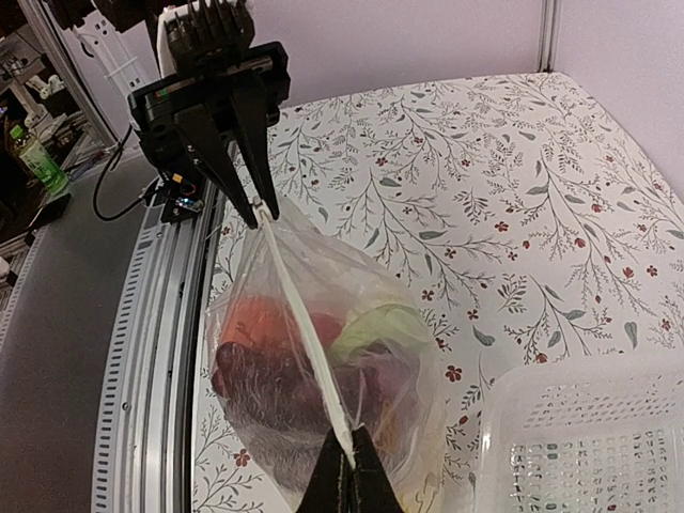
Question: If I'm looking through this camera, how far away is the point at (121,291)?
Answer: The point at (121,291) sits about 0.480 meters away.

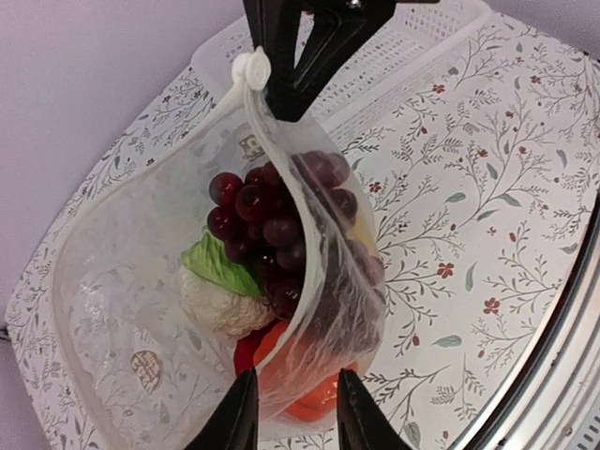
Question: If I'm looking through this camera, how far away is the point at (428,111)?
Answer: The point at (428,111) sits about 0.376 meters away.

